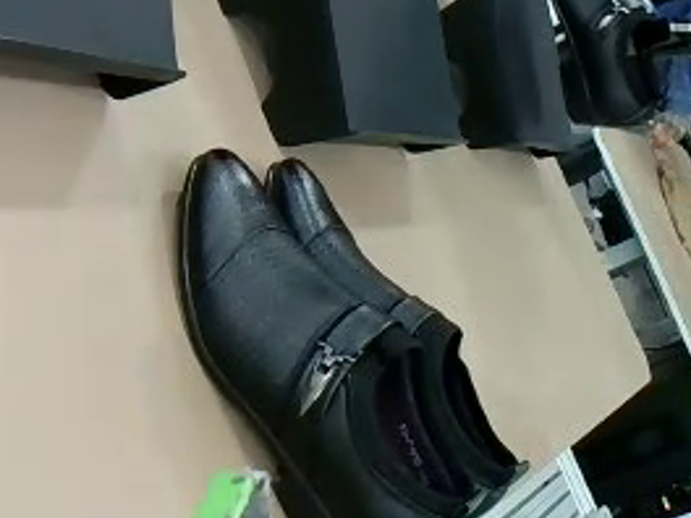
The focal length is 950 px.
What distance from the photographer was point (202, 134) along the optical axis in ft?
2.099

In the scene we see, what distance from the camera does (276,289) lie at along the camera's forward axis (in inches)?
21.54

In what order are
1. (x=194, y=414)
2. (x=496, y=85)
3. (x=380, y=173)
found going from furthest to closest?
(x=496, y=85) → (x=380, y=173) → (x=194, y=414)

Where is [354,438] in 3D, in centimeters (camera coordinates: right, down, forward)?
(0.3, 9.6, 50.8)

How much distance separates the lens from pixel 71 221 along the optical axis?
0.505m

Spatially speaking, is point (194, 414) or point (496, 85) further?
point (496, 85)

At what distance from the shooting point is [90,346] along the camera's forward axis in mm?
480

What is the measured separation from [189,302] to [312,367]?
3.30 inches

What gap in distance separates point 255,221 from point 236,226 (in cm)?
1.5

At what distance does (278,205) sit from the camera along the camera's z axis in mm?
638

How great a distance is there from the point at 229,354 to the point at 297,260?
7.4cm

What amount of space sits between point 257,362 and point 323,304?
0.051m

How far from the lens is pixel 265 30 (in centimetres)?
73.4

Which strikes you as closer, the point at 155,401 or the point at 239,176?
the point at 155,401

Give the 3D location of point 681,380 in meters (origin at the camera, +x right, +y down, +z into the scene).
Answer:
(0.779, 0.291, 2.111)

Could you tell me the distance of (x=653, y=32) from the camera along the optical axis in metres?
1.011

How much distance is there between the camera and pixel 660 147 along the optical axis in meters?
2.567

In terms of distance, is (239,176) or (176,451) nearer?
(176,451)

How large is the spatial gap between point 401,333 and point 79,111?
0.230 meters

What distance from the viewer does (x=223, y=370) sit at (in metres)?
0.537

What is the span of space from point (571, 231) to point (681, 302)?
102.1 cm

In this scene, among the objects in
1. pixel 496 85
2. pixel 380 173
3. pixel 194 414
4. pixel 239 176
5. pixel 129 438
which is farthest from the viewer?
pixel 496 85

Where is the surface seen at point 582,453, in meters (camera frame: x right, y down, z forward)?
(0.578, 0.491, 2.280)
